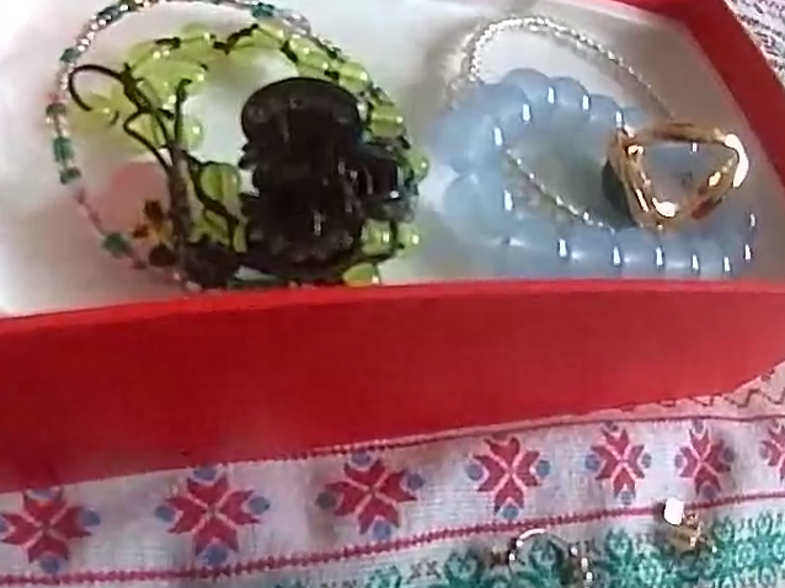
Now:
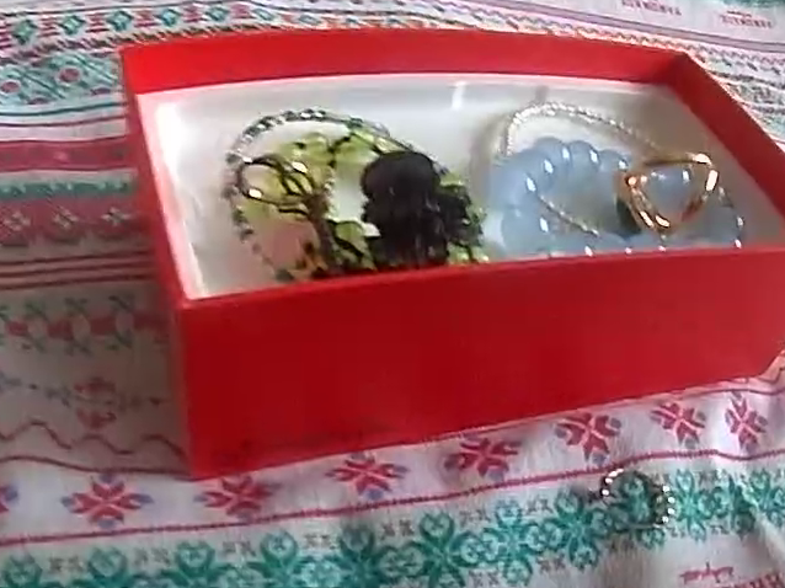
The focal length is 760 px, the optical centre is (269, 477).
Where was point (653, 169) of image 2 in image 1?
[662, 139]
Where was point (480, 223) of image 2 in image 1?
[416, 189]
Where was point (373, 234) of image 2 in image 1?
[252, 192]
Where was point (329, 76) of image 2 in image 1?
out of view
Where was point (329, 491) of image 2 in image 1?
[159, 541]
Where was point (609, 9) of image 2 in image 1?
out of view
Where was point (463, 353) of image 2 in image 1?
[362, 380]
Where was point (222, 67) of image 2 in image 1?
out of view
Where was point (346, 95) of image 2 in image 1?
out of view
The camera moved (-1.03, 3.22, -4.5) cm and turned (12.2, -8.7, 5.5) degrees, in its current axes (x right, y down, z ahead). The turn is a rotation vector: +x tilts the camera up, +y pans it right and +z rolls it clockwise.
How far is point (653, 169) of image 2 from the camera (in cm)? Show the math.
Match in image 1: (662, 139)
Lens distortion: too large to triangulate
Estimated depth ≈ 17.2 cm
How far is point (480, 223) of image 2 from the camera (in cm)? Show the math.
Match in image 1: (416, 189)
Lens distortion: too large to triangulate
Estimated depth ≈ 16.0 cm
